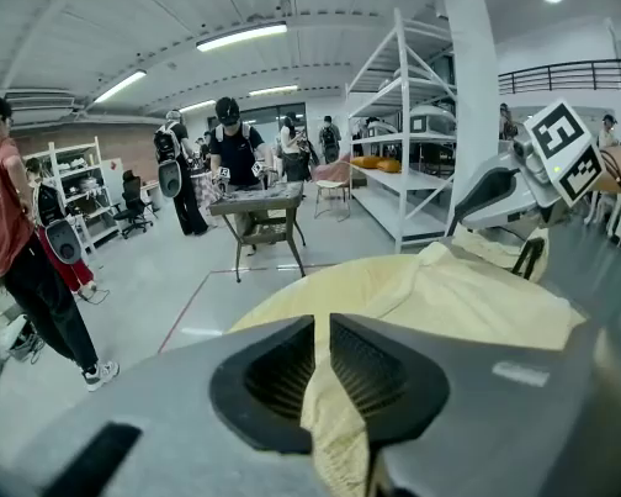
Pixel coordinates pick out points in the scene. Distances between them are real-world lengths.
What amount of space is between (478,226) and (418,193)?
7.943 feet

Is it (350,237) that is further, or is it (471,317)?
(350,237)

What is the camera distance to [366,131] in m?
2.286

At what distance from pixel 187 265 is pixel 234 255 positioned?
0.525 meters

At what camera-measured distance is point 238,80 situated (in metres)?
3.193

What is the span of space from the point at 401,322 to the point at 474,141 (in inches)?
59.51

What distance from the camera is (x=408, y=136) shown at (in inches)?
42.87

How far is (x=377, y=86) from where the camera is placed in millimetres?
2016

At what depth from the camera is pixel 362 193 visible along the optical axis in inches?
117.59

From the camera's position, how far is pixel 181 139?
1845 millimetres

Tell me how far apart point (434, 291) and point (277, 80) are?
528.2 centimetres

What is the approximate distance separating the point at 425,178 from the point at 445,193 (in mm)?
421

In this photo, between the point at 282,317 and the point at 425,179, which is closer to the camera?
the point at 282,317

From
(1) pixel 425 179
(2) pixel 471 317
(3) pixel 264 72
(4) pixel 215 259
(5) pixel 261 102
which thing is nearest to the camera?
(2) pixel 471 317

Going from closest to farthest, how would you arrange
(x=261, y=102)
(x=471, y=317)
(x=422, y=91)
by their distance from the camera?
(x=471, y=317) → (x=422, y=91) → (x=261, y=102)

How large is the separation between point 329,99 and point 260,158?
4.374m

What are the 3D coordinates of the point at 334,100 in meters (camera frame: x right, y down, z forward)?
(0.638, -4.020, 4.084)

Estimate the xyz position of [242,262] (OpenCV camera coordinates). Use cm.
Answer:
(-67.7, 14.3, 179.6)

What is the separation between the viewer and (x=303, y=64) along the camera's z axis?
9.562ft

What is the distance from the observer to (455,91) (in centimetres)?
89.1

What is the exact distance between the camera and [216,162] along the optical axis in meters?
1.336

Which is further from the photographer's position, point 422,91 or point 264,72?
point 264,72

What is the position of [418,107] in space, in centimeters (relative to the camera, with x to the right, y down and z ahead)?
(89.5, -113.9, 112.6)
